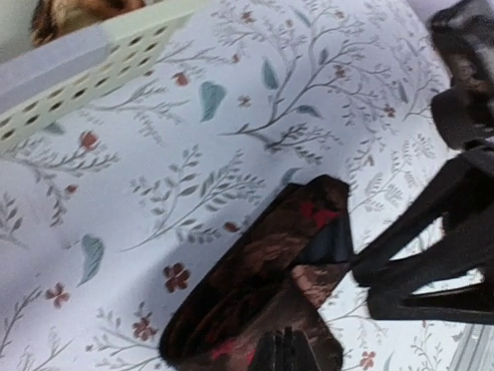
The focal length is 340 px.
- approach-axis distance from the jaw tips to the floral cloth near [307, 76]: 239 millimetres
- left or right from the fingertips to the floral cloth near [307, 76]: right
